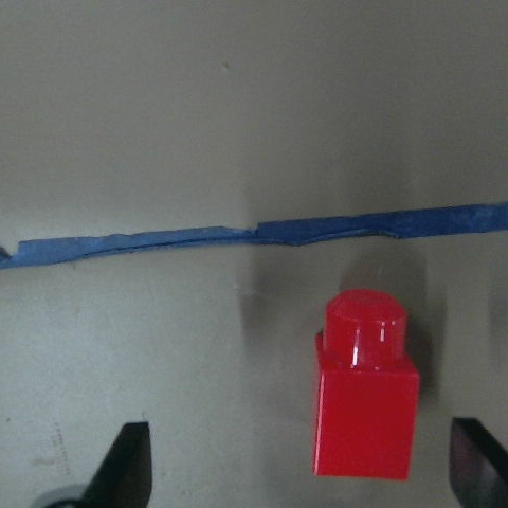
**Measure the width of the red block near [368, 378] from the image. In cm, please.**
around 3.1 cm

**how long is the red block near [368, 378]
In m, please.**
around 0.060 m

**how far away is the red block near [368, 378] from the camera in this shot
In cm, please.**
around 15.0 cm

